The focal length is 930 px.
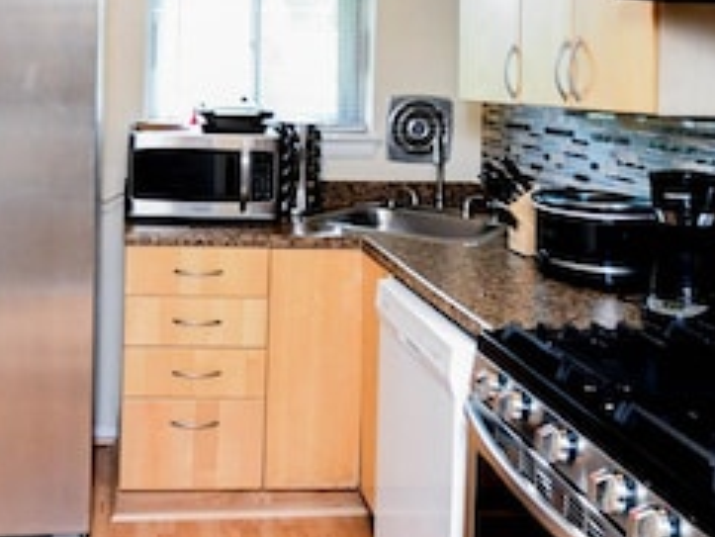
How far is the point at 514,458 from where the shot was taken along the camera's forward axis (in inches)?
63.4

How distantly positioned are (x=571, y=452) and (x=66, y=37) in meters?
1.69

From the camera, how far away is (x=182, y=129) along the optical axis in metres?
2.97

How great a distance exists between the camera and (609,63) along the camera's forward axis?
6.92 ft

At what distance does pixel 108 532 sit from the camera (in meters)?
2.77

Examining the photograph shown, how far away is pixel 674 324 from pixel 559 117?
1.34 meters

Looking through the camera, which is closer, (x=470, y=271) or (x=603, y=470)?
(x=603, y=470)

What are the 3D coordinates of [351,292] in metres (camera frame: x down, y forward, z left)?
(0.06, 2.84, 0.03)

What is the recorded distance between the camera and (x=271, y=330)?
2.81m

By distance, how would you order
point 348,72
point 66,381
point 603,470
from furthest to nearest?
point 348,72, point 66,381, point 603,470

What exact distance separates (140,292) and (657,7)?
5.14 ft

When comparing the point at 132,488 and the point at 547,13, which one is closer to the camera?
the point at 547,13

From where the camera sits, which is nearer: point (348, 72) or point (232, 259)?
point (232, 259)

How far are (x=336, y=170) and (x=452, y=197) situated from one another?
43cm

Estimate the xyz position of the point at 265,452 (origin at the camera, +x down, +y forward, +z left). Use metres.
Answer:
(0.55, 2.87, 0.29)

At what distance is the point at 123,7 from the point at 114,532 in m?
1.79

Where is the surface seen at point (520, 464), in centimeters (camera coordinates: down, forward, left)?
(30, 159, -24)

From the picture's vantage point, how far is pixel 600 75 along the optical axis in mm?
2150

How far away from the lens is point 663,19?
1945 millimetres

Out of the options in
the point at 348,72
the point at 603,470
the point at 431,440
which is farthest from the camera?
the point at 348,72

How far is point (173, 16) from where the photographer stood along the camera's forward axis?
3324 mm

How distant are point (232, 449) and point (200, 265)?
0.57 metres

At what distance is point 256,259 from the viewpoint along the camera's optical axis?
2763 mm
